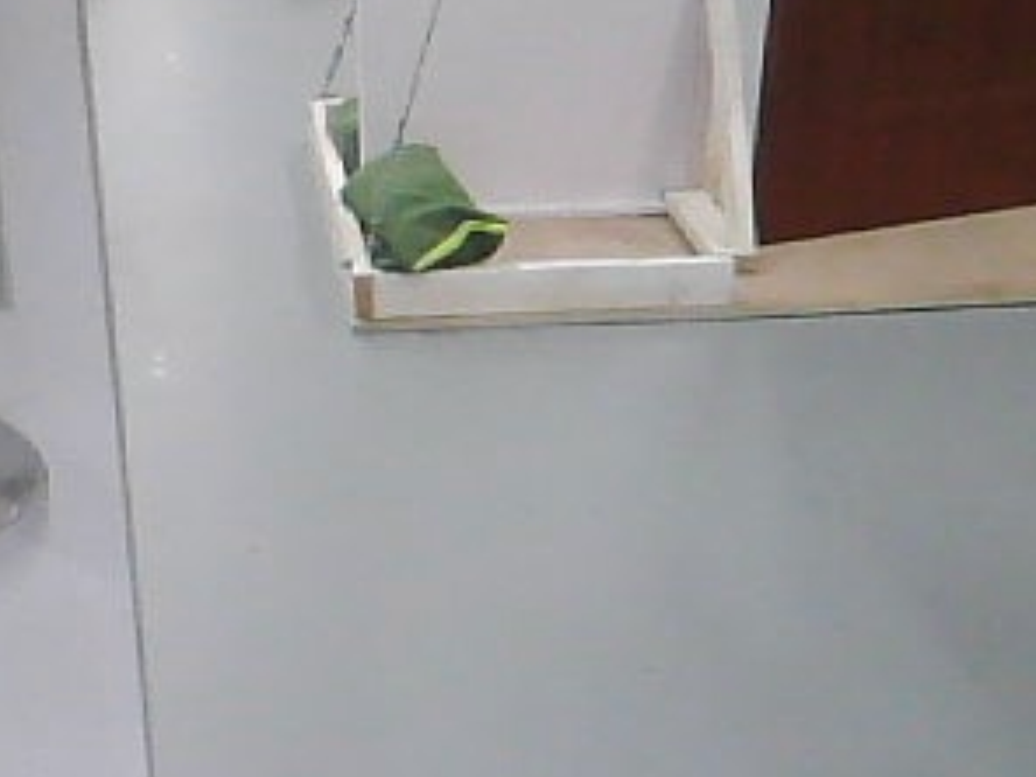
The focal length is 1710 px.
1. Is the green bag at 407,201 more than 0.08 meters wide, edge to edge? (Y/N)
Y
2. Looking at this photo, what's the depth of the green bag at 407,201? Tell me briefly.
Seen from the camera, the green bag at 407,201 lies at a depth of 2.72 meters.
